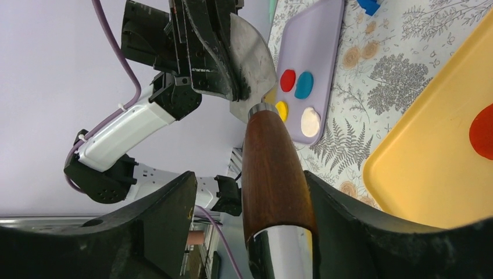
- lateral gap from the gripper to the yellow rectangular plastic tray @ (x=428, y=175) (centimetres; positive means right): 22
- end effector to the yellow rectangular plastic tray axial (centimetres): 8
